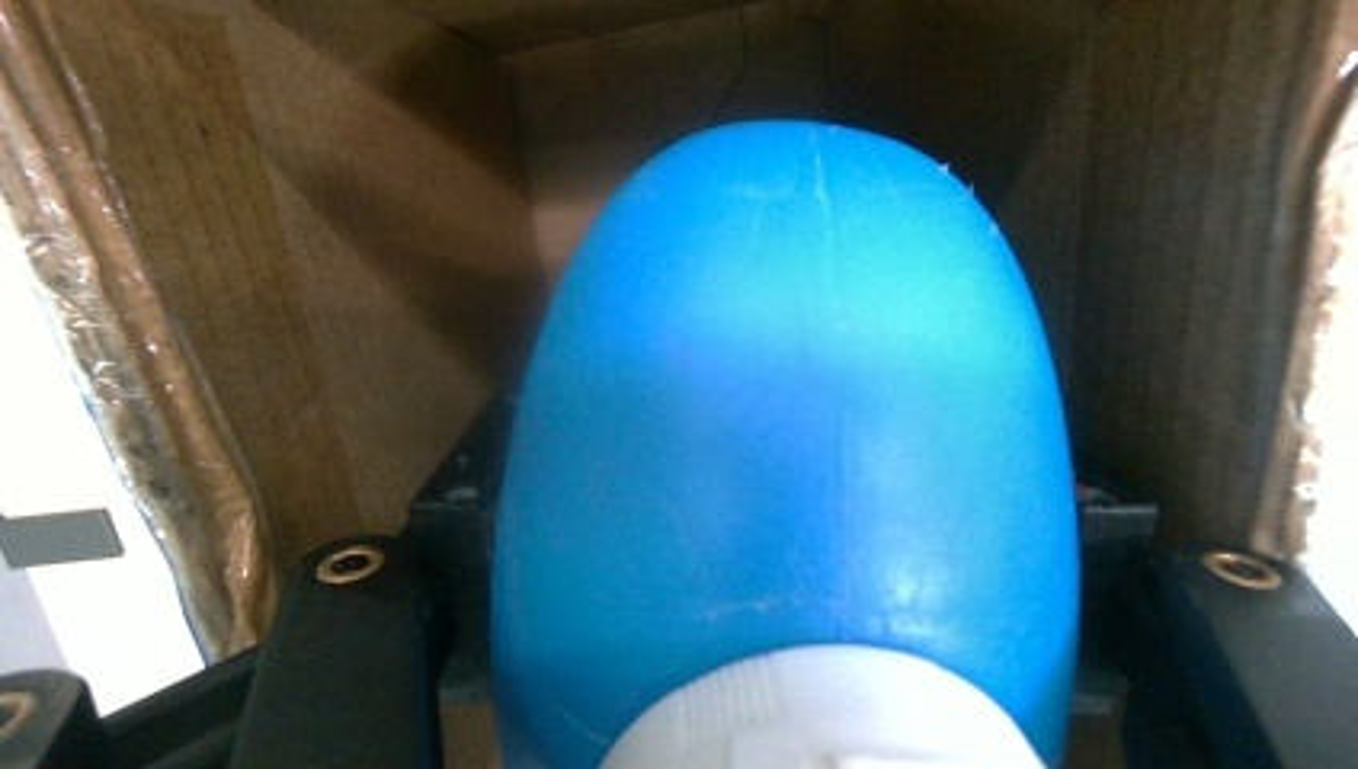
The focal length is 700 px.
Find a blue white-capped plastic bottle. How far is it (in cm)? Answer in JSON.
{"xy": [786, 578], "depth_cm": 6.1}
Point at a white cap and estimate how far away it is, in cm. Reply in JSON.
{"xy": [808, 706], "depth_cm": 5.3}
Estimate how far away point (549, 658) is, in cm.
6.6
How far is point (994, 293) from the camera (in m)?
0.074
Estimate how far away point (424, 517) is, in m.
0.076
